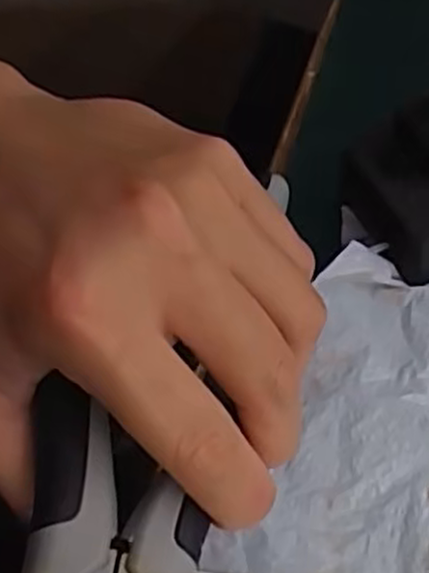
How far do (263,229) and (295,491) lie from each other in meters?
0.13

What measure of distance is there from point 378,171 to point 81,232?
0.676 feet

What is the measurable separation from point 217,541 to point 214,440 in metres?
0.12

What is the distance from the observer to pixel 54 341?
0.16m

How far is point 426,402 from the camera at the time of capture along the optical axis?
0.959ft

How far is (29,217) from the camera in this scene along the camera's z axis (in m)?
0.17

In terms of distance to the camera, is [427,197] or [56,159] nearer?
[56,159]

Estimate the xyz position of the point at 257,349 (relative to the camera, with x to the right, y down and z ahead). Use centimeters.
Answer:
(1.0, 1.4, 17.3)

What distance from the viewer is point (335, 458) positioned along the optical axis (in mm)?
284

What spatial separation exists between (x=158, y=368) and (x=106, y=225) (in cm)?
3.2

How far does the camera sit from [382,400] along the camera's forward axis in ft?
0.96

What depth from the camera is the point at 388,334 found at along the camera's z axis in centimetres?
31.4

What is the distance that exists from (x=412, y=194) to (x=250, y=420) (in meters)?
0.17

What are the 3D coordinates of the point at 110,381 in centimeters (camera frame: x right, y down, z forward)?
(-2.2, 2.0, 15.9)

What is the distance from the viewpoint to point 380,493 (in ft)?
0.91

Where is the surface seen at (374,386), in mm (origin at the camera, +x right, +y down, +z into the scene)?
(64, 40, 297)

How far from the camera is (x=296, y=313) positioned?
188 mm

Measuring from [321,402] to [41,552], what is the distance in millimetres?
156

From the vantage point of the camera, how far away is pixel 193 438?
163 mm
